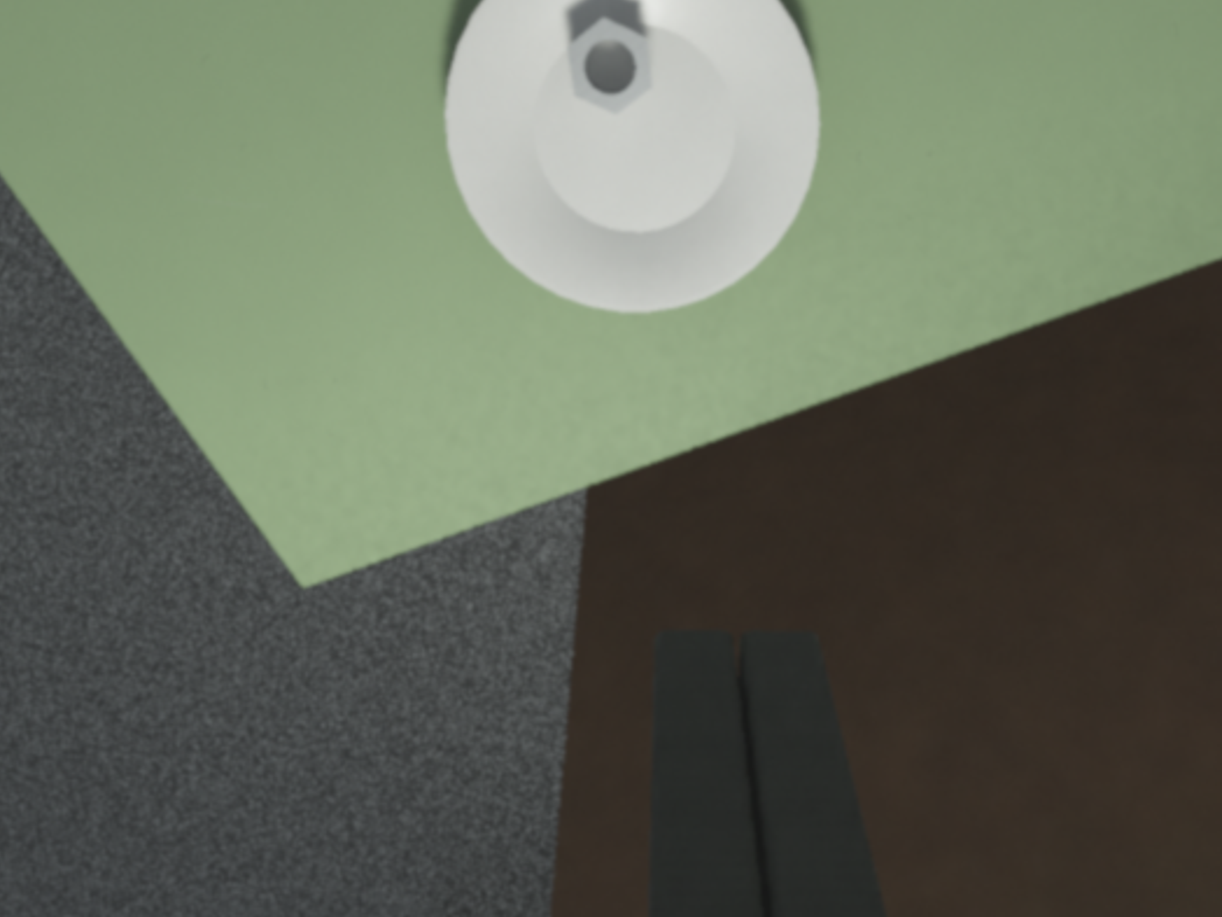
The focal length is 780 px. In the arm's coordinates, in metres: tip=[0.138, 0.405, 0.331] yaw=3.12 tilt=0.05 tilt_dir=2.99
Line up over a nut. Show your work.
Nut: pixel (584, 82)
Spot straight below the gripper: (658, 218)
Error right in the picture ≈ -0.031 m
Error up in the picture ≈ 0.060 m
Picture right, in the arm's axes = (cos(yaw), sin(yaw)) = (cos(3.12), sin(3.12)) = (-1.000, 0.022)
Picture up, in the arm's axes = (-sin(yaw), cos(yaw)) = (-0.022, -1.000)
Move = error right × picture right + error up × picture up = -0.031 × (-1.000, 0.022) + 0.060 × (-0.022, -1.000) = (0.030, -0.061) m
New position = tip + move = (0.138, 0.405) + (0.030, -0.061) = (0.168, 0.344) m
Distance to move = √(0.030² + (-0.061)²) = 0.068 m
Lined up before moving (within 0.02 m)? 0.068 ≥ 0.02, so no
